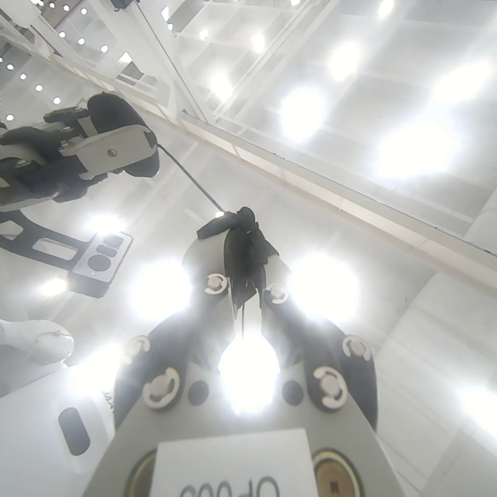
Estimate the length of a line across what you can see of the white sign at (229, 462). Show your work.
True size ≈ 3.5 cm
Edges: (156, 462), (311, 462)
Apparent size = 311 - 156 = 155 px
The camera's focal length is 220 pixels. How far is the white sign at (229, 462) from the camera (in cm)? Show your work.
Distance = focal length * true size / apparent size = 220 * 3.5 / 155 = 5.0 cm
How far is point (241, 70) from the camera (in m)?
5.035
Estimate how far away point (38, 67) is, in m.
5.844
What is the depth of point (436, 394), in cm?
317.9
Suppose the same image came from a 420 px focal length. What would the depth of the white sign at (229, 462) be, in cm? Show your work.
Distance = focal length * true size / apparent size = 420 * 3.5 / 155 = 9.5 cm
